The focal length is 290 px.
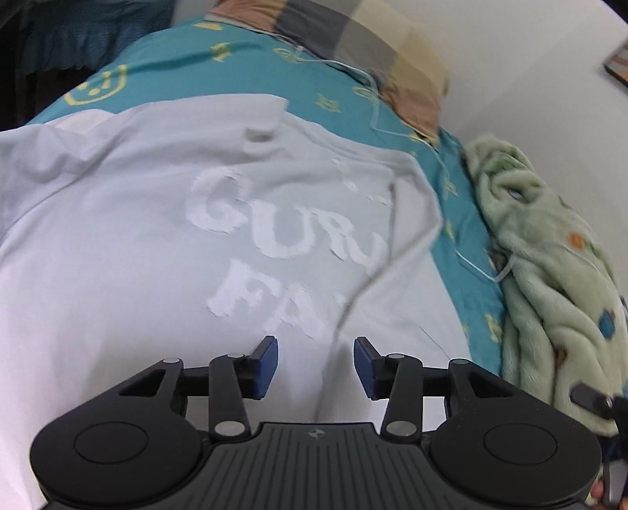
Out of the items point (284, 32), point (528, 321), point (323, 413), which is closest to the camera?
point (323, 413)

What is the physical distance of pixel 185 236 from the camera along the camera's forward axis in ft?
0.576

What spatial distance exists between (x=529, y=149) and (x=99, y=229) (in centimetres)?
122.7

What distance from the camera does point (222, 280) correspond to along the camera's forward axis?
0.182m

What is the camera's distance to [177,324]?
0.155m

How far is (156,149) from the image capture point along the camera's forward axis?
184 millimetres

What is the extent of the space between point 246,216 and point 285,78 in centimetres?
34.8

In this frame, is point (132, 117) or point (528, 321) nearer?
point (132, 117)

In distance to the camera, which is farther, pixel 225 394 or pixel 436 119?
pixel 436 119

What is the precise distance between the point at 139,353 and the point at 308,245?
5.79 inches

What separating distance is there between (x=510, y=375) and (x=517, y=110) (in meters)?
1.109

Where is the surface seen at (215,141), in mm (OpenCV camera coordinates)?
(-83, -108, 213)

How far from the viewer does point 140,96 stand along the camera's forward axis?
22.7cm

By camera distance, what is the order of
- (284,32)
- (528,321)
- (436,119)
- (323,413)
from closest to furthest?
(323,413), (528,321), (284,32), (436,119)

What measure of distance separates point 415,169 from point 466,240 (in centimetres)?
20.9

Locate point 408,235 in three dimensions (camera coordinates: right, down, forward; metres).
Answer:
(0.100, -0.042, 0.307)

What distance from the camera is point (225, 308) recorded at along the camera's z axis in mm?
176

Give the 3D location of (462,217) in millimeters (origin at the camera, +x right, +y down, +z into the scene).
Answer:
(302, -118, 543)

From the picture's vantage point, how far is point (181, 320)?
0.157 meters

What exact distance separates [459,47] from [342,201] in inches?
42.38

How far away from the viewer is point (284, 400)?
166 millimetres

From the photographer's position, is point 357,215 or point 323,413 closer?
point 323,413

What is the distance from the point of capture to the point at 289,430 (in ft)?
0.189
